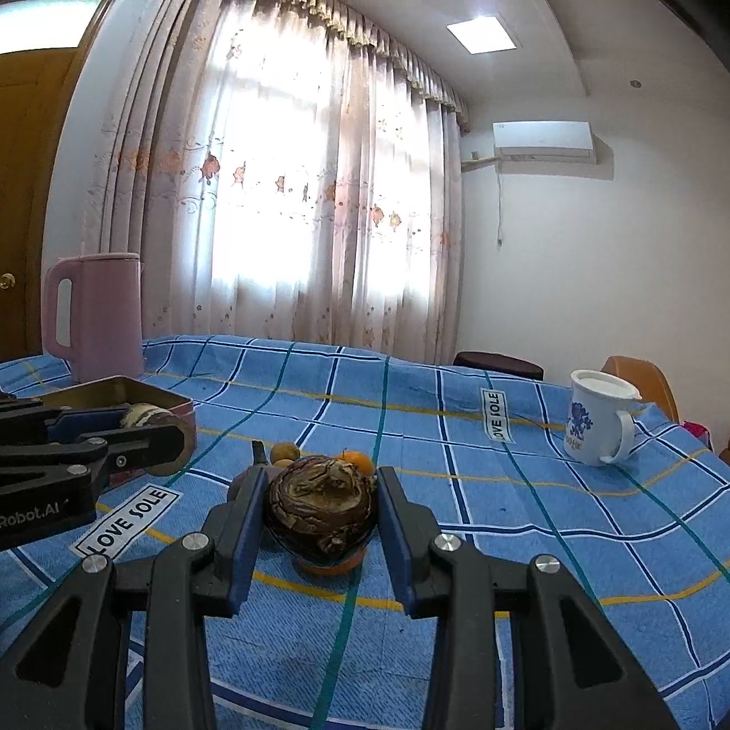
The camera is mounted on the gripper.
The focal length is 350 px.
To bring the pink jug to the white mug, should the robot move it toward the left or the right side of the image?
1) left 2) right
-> 2)
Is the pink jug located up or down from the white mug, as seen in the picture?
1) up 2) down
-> 1)
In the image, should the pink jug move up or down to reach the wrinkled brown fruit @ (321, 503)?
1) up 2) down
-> 2)
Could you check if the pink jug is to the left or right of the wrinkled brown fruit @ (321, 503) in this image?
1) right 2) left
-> 2)
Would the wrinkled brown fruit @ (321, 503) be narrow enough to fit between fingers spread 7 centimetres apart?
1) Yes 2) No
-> 1)
